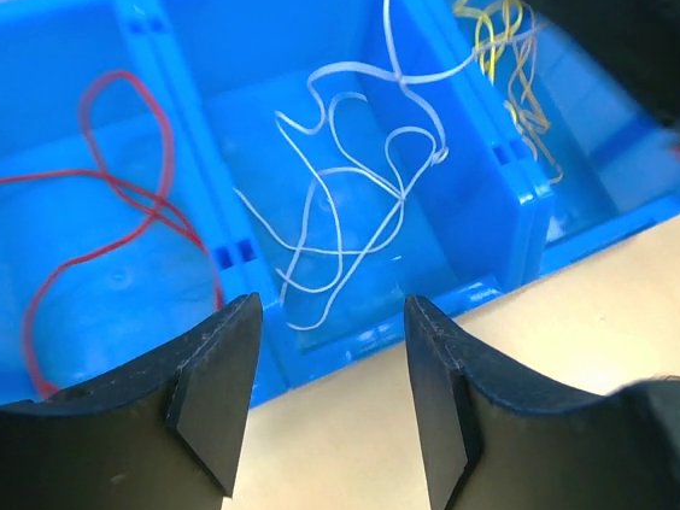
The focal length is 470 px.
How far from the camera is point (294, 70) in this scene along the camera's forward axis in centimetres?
37.0

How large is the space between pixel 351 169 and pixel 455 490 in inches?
11.39

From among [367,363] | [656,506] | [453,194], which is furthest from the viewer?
[367,363]

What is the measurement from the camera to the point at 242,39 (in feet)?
1.037

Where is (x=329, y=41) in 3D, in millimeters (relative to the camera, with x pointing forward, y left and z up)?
(354, 8, 161)

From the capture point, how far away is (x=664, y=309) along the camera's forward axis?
35.4 cm

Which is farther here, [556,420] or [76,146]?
[76,146]

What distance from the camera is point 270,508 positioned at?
0.291 m

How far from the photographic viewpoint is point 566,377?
1.087ft

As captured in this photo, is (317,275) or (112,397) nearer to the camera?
(112,397)

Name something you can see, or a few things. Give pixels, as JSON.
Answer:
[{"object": "red cable", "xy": [118, 185]}]

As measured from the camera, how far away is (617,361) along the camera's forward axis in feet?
1.111

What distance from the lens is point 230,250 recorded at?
0.219 metres

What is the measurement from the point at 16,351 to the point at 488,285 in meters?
0.284

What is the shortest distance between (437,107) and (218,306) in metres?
0.182

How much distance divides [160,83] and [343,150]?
0.152m

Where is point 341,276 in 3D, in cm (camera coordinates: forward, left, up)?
(33.3, -0.1, -1.5)

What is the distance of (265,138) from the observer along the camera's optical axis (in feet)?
1.171
